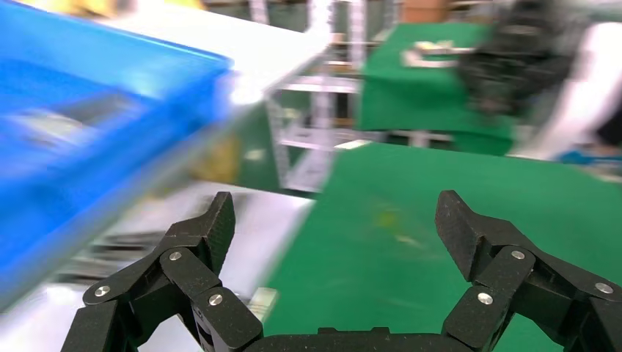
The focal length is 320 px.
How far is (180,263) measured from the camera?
0.102m

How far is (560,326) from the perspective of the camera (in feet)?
0.323

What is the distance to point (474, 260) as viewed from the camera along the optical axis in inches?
4.79
